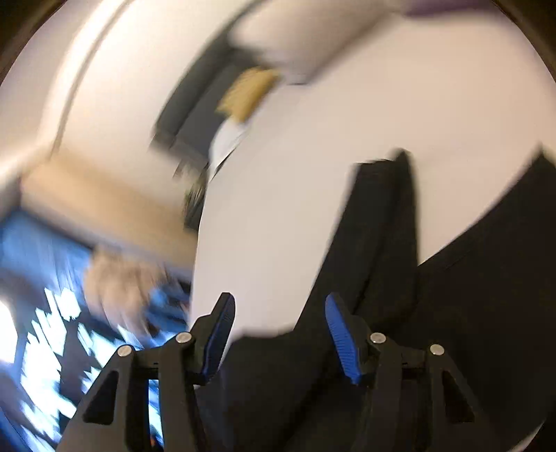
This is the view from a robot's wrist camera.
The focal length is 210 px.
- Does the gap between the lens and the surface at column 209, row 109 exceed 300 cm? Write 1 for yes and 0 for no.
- 0
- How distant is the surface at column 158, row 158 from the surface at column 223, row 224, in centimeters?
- ~164.4 cm.
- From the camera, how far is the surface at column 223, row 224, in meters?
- ~0.711 m.
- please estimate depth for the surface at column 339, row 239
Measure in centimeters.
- ~25.1 cm.
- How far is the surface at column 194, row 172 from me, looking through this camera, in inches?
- ~74.7 in.
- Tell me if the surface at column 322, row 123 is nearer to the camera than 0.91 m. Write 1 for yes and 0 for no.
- 1
